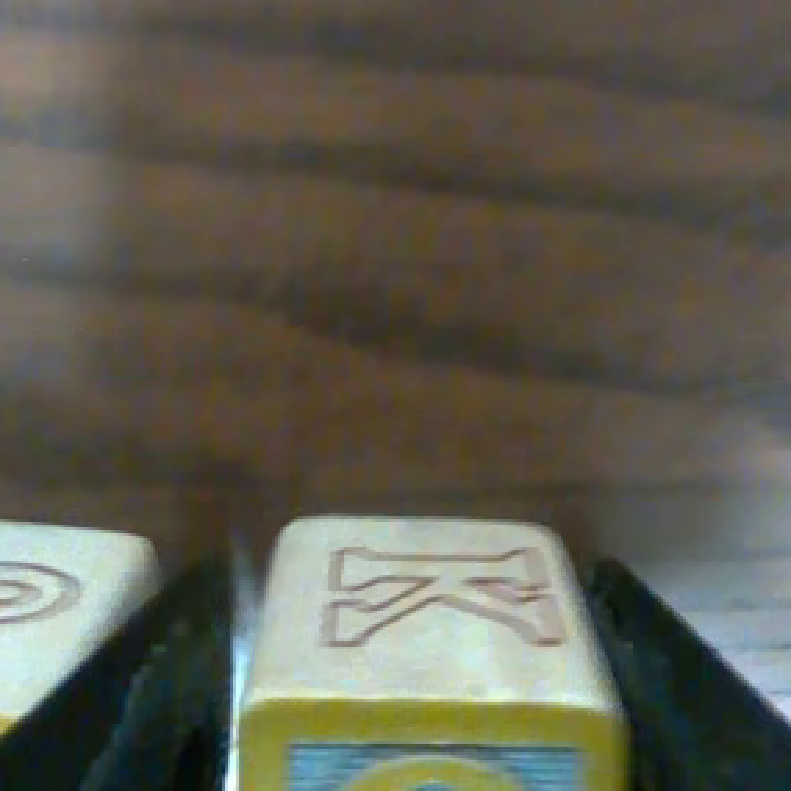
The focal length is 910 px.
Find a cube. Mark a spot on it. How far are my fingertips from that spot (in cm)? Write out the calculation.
Where the fingertips would meet: at (385, 612), depth ≈ 9.5 cm
Cube: at (428, 681), depth ≈ 6.9 cm
Forward = object depth − fingertip depth = 6.9 − 9.5 = -2.6 cm
Right of the fingertips ≈ 0.4 cm
Down from the fingertips ≈ -0.4 cm
Total distance = √(forward² + right² + down²) = √((-2.6)² + 0.4² + (-0.4)²) = 2.7 cm
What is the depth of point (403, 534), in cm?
9.2
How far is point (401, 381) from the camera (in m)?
0.09
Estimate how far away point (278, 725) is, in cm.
6.8
